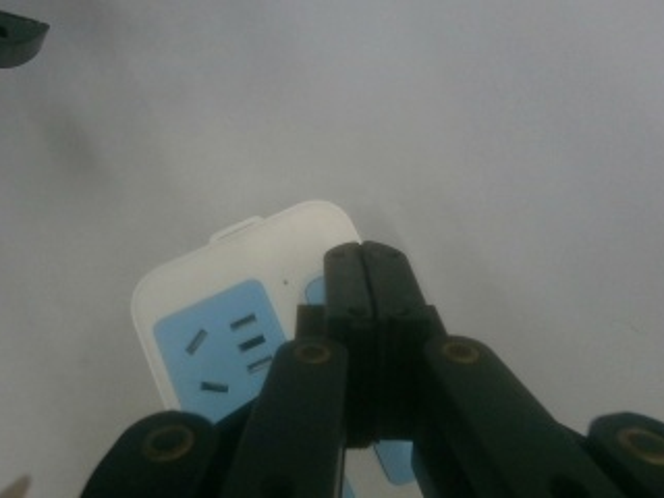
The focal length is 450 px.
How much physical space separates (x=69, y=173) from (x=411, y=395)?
0.148 metres

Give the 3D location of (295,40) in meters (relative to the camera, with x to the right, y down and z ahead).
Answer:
(-0.014, -0.079, 0.170)

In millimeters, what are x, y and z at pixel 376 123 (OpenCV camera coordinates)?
(16, -46, 165)

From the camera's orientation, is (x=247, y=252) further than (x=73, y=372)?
No

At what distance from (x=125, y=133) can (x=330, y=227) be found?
0.091 metres

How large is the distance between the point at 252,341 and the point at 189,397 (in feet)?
0.075

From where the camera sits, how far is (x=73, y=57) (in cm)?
17.0

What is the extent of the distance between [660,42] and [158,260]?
0.201 m

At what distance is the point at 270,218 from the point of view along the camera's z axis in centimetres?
13.2

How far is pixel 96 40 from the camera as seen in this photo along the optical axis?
17.1cm

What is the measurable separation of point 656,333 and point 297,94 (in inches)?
5.92

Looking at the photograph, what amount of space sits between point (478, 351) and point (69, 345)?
0.141 m

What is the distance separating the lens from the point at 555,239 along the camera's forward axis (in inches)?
6.25

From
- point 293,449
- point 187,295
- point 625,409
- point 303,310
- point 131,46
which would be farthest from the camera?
point 131,46

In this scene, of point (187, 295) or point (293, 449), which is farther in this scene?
point (187, 295)

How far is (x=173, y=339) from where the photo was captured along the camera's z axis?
0.414 feet

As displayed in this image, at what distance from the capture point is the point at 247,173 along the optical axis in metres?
0.163

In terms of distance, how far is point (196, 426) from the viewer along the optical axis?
0.195 feet

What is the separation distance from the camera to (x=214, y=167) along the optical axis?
0.163m

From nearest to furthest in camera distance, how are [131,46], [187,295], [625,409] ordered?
[187,295] → [625,409] → [131,46]

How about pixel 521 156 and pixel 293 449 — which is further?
pixel 521 156

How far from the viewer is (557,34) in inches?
6.68

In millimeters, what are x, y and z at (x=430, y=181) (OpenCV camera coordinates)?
(35, -24, 162)
